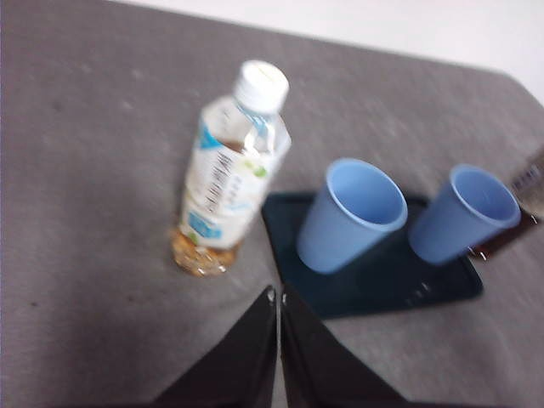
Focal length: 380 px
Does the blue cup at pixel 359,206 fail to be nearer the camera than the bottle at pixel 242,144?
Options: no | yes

yes

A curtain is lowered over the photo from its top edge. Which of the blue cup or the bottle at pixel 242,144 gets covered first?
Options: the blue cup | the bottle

the bottle

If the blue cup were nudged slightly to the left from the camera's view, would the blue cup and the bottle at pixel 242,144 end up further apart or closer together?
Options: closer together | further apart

closer together

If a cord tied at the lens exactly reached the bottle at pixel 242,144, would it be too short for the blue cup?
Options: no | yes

yes

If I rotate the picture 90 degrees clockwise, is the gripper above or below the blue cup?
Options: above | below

above

